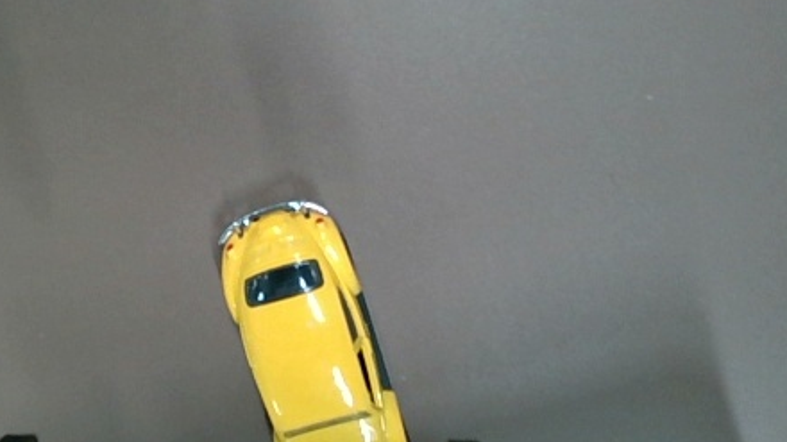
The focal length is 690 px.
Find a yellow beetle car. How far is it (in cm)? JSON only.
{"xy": [292, 289], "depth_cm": 22.7}
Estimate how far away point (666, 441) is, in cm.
25.3
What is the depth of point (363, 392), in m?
0.228
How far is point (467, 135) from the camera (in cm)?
24.6
